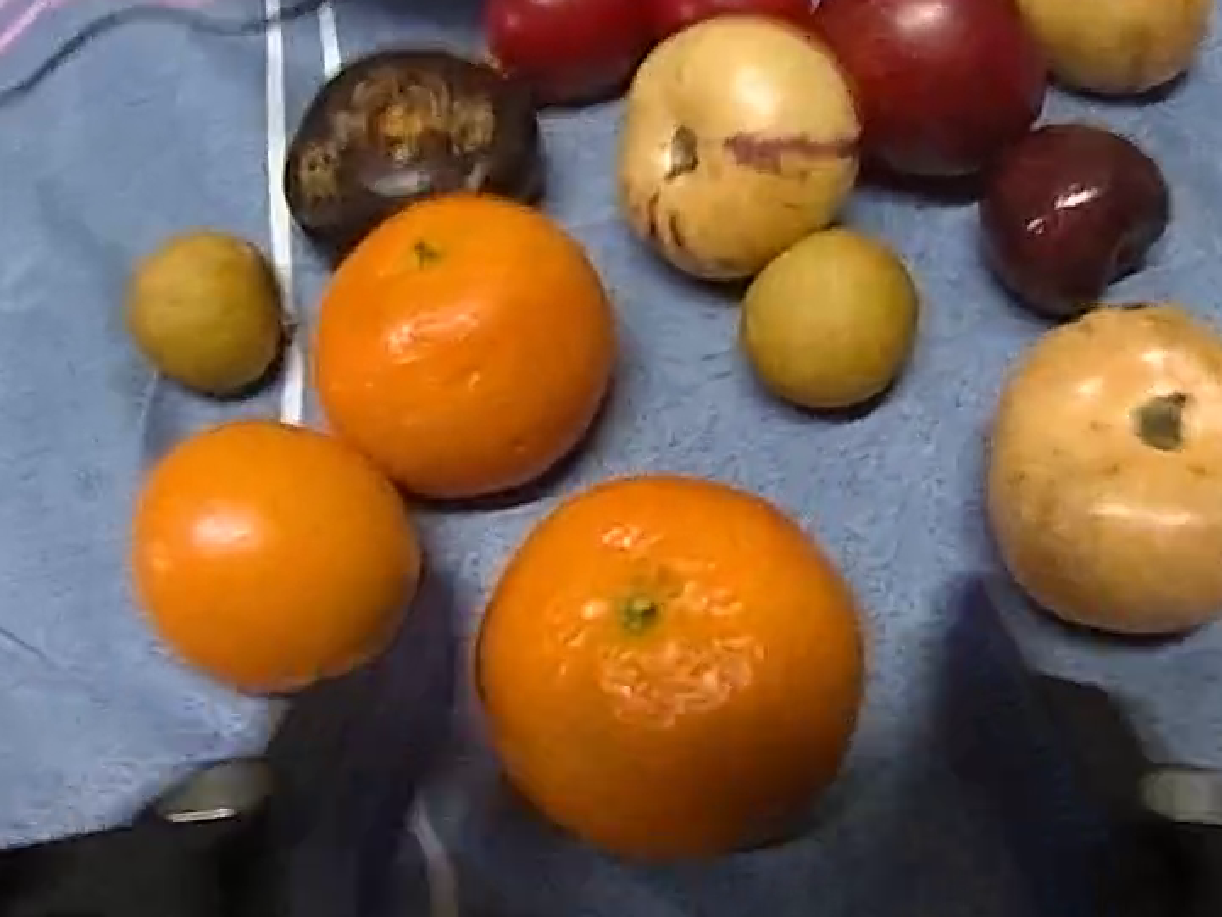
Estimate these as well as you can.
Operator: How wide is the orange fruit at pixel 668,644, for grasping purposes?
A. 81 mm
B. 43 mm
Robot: B.
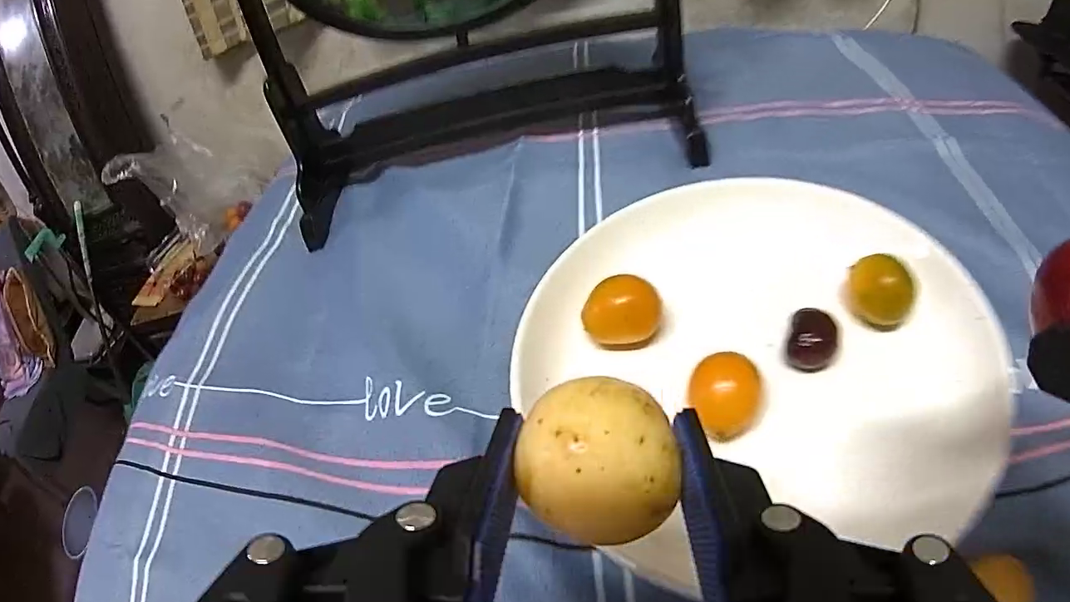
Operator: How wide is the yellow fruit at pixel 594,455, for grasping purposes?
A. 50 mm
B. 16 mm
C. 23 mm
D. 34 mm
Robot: D.
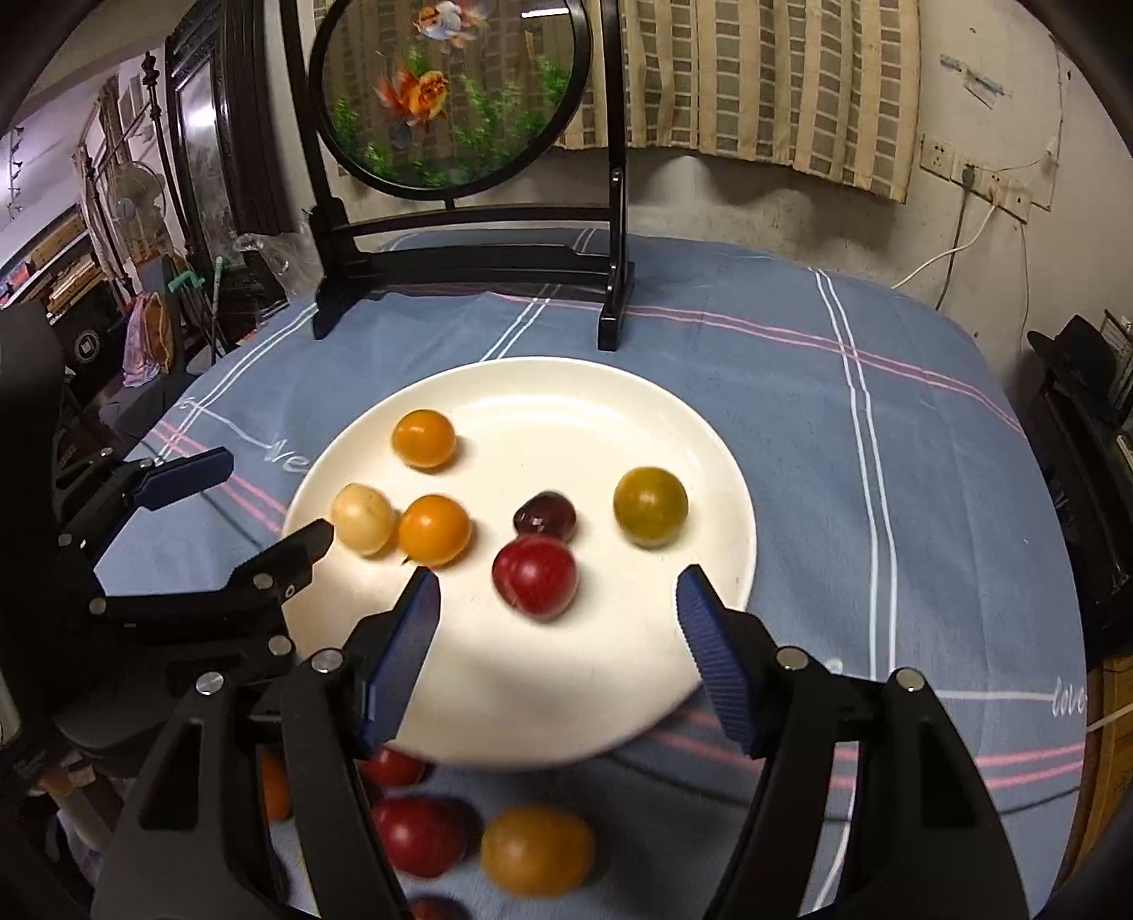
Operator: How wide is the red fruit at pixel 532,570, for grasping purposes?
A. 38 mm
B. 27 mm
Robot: A.
